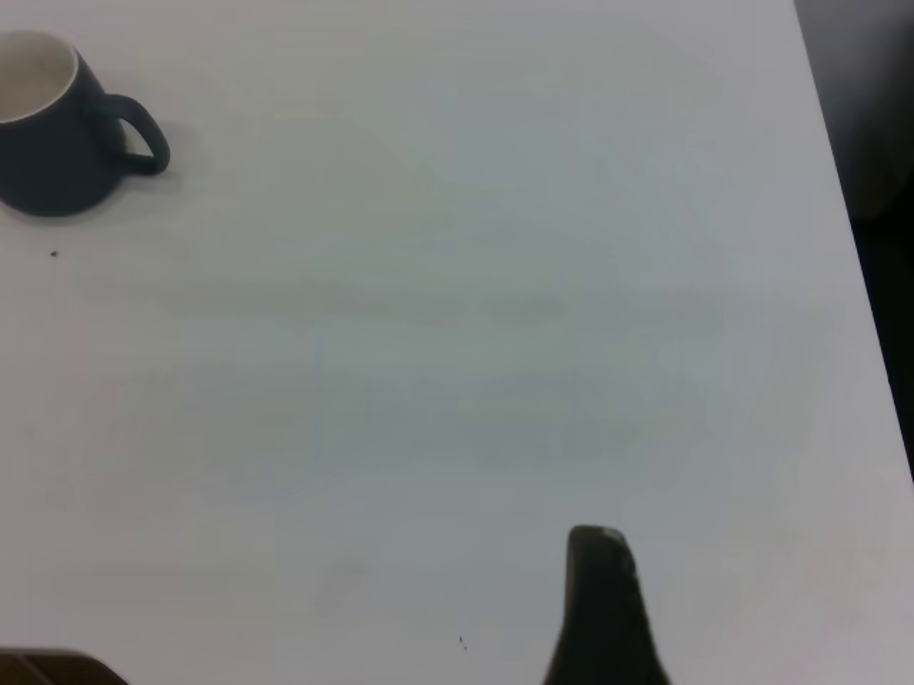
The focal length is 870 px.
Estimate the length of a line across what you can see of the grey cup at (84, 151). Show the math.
Real size ≈ 9.6 cm
Edges: (84, 62), (84, 210)
Size in pixels = 210 − 62 = 148 px
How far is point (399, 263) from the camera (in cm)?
54.8
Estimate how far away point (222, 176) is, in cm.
57.9
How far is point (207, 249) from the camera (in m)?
0.55
